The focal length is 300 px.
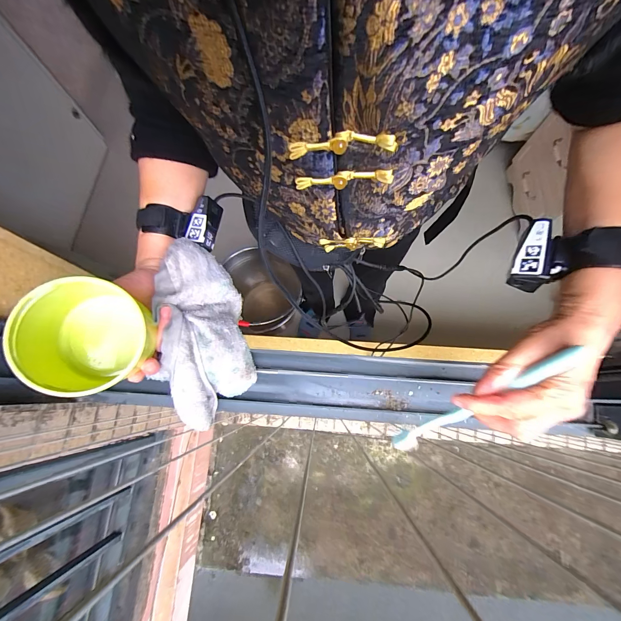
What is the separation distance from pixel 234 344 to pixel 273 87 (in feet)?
0.81

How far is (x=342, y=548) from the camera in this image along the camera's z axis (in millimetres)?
1366

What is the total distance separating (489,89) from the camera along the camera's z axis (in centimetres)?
16.7

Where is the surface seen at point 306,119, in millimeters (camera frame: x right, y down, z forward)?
(-3, -123, 191)

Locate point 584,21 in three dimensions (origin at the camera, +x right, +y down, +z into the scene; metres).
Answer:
(0.128, -0.135, 0.139)

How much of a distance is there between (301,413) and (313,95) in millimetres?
341

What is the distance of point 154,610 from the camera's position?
1.01m

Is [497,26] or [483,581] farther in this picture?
[483,581]

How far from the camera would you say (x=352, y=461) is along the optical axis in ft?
4.63

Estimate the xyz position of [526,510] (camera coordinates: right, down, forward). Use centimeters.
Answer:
(99.5, 92.5, 136.7)

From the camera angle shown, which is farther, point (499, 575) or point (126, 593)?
point (499, 575)

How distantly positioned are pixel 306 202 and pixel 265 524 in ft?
5.07

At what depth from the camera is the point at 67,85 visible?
1.36m

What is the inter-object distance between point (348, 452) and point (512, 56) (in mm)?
1513

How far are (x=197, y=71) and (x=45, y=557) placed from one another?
1294 millimetres

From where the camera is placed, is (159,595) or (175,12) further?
(159,595)

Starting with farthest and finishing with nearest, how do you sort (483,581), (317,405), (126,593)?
(483,581)
(126,593)
(317,405)

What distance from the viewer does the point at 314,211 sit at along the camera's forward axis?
283 mm

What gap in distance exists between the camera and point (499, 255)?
3.358 feet

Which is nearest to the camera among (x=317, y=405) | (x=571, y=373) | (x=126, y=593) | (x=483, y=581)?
(x=571, y=373)

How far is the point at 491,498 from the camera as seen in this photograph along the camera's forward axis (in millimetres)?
1404

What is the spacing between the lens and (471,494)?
1391mm

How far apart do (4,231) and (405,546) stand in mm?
1656
